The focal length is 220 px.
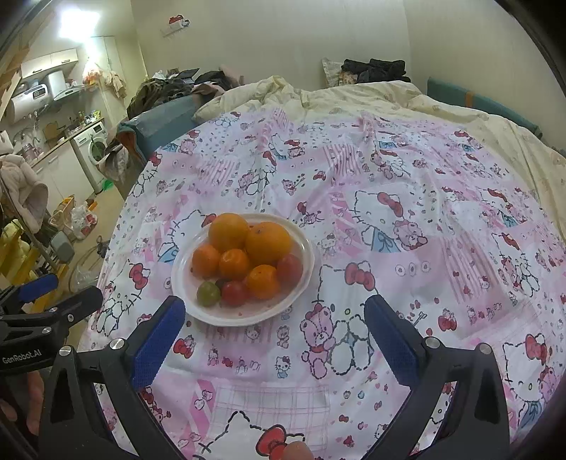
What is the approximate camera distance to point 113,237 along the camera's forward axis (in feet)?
1.32

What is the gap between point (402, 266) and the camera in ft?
0.82

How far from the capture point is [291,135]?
2.055 ft

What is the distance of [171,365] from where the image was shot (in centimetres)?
20.7

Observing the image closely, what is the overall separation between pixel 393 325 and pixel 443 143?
697 millimetres

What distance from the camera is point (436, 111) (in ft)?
2.22

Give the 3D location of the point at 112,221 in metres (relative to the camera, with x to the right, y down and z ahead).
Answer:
(-1.337, -0.118, 1.446)

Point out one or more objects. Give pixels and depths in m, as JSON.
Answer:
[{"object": "white plate", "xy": [183, 268], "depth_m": 0.298}, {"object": "bed", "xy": [406, 116], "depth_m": 0.722}]

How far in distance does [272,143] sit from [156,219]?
0.34m

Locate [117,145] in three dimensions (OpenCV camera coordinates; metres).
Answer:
(-0.715, -0.413, 0.745)

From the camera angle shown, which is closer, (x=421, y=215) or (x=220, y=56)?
(x=421, y=215)

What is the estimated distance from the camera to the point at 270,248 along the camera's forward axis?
279mm

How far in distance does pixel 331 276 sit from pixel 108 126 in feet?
10.54

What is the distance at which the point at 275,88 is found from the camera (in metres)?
0.89

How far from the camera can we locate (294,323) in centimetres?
23.2

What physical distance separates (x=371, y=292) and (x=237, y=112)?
29.19 inches

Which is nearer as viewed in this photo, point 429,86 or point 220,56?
point 429,86

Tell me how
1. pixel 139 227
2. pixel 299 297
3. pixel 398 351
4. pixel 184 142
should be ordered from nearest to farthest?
1. pixel 398 351
2. pixel 299 297
3. pixel 139 227
4. pixel 184 142
